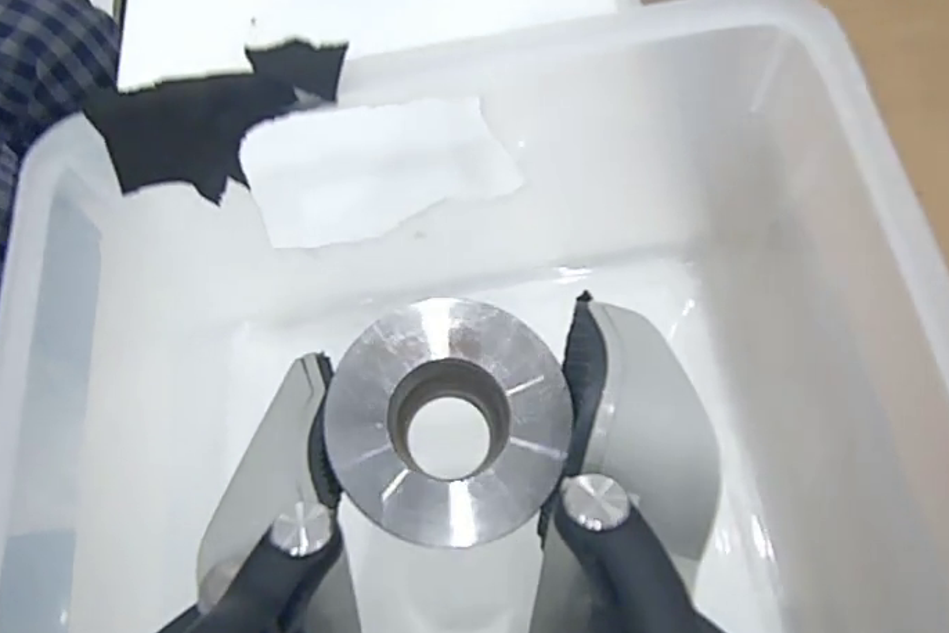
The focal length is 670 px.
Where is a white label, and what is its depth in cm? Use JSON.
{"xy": [379, 169], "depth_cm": 18.3}
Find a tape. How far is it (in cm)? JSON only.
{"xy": [183, 130], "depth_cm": 16.5}
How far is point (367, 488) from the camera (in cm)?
10.3
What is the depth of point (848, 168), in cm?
13.5
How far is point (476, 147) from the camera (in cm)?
17.9
